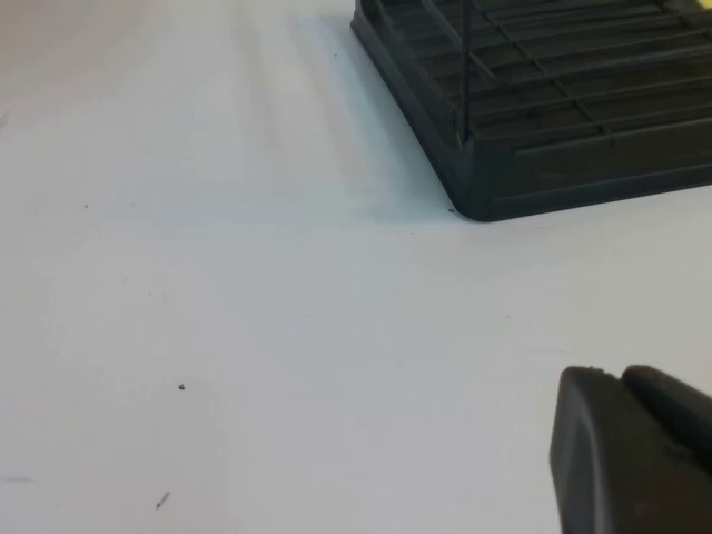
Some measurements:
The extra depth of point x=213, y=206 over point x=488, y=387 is 12.4cm.
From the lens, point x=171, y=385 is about 30.2cm away.
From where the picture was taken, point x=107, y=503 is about 26.0cm away.
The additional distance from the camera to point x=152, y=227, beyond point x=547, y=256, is 5.4cm.
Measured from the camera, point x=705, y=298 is 30.8cm away.
